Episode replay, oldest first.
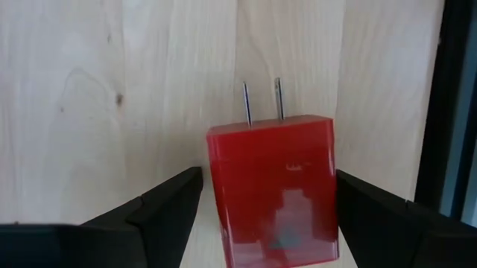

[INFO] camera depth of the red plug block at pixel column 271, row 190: 8.4 cm
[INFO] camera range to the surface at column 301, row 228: 8.7 cm
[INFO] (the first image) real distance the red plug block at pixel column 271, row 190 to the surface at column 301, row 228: 1.9 cm
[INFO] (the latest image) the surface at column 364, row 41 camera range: 10.5 cm
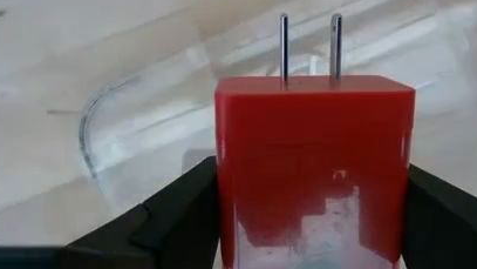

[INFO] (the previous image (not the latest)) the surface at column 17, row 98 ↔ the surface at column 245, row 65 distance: 9.5 cm
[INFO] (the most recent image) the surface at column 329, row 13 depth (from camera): 18.2 cm
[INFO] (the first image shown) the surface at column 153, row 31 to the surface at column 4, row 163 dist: 8.5 cm
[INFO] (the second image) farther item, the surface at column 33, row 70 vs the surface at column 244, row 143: the surface at column 33, row 70
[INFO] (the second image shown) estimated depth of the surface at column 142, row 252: 6.0 cm
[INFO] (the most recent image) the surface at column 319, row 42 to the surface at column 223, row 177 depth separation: 9.6 cm
